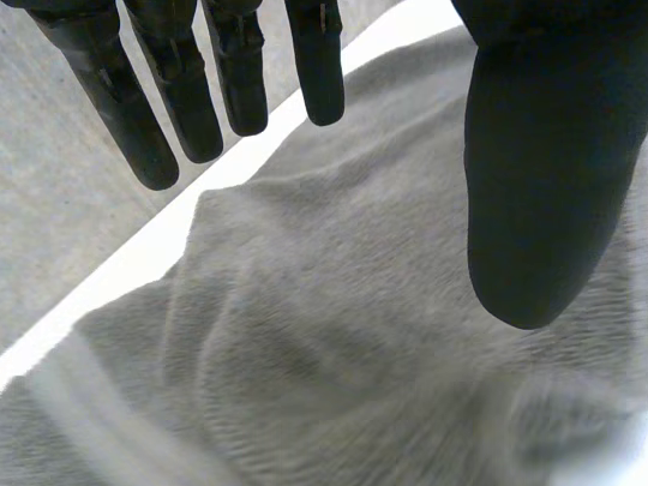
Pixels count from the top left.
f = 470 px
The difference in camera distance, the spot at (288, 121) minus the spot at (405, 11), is -6 inches.
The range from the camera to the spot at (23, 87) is 22 inches.
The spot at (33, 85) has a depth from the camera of 22 inches.
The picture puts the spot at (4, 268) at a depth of 22 inches.
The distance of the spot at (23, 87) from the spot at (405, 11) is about 24 inches.
